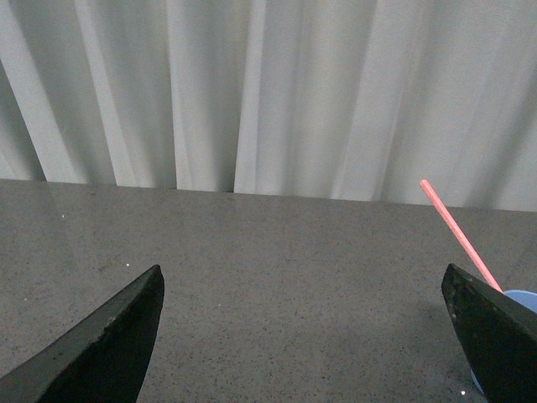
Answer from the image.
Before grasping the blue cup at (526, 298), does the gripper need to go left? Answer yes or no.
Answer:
No.
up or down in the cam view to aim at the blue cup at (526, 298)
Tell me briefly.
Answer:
Down, in the image.
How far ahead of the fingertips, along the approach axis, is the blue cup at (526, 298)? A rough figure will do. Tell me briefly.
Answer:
Roughly 0.18 meters ahead of the tips.
